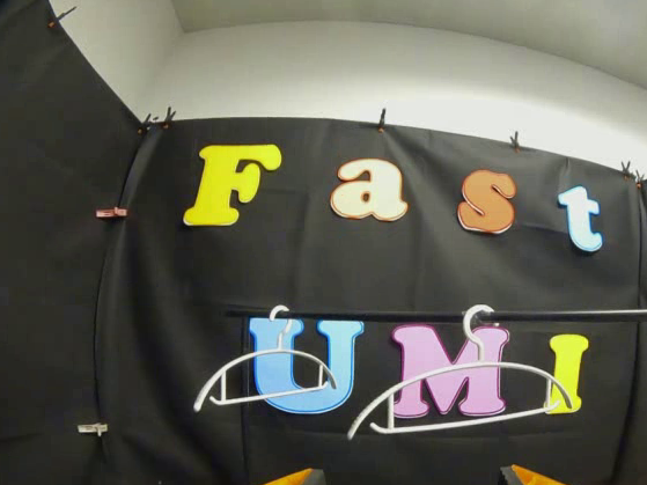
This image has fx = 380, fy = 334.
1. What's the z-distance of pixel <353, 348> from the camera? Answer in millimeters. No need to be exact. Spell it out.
seven hundred seven millimetres
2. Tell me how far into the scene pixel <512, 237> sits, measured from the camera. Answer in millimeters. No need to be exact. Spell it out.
seven hundred thirty-six millimetres
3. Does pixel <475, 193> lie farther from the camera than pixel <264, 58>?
no
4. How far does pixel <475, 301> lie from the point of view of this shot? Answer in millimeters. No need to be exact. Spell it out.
six hundred ninety-six millimetres
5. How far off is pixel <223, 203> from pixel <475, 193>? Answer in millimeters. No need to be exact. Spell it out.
five hundred ninety millimetres
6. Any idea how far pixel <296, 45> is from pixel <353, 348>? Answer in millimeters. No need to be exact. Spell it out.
one thousand one hundred twenty-five millimetres
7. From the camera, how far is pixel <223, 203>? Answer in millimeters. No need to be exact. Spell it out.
eight hundred eighty-six millimetres
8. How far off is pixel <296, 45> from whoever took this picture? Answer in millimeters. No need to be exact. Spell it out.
one thousand one hundred thirty-two millimetres
